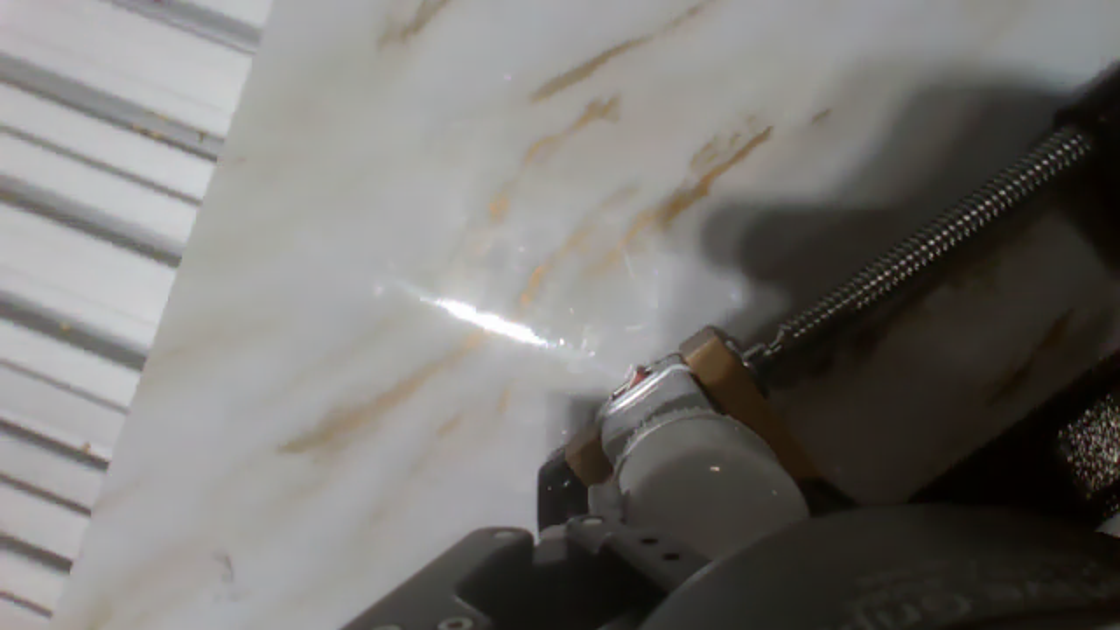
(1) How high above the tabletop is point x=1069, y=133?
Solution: Relative to the tabletop, the height of point x=1069, y=133 is 1.5 centimeters.
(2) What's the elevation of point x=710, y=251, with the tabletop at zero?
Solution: Measured up from the tabletop, point x=710, y=251 is at 0.0 centimeters.
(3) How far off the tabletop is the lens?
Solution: The lens's height over the tabletop is 30.9 centimeters.
